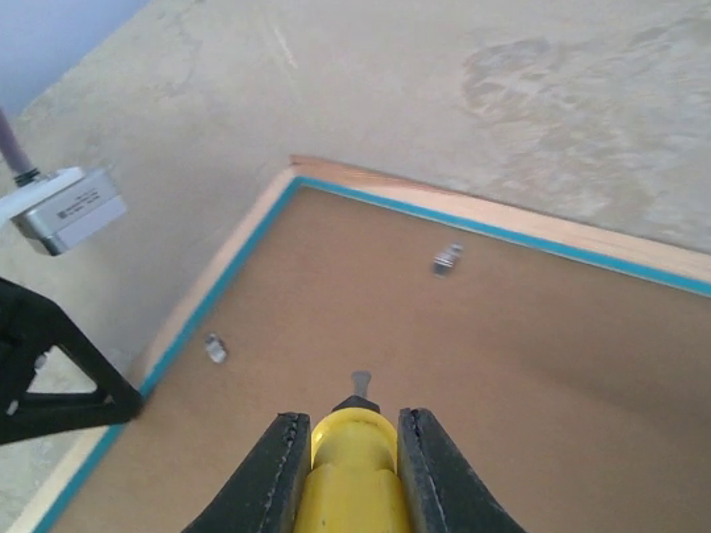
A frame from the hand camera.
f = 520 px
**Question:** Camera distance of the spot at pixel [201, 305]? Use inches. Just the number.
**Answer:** 12.3

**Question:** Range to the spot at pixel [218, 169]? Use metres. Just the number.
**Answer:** 0.387

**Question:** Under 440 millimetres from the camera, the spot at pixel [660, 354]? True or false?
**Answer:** True.

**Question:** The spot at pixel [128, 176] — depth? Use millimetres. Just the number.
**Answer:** 419

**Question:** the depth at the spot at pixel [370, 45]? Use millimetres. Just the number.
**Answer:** 413

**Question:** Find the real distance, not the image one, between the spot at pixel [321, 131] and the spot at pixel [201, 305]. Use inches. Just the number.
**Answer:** 6.0

